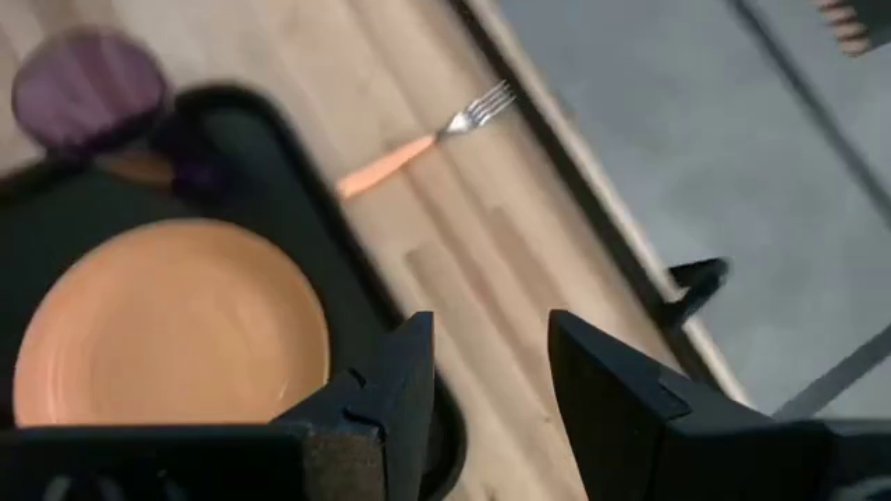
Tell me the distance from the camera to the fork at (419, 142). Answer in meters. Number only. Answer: 0.467
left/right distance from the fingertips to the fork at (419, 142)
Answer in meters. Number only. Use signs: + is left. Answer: 0.047
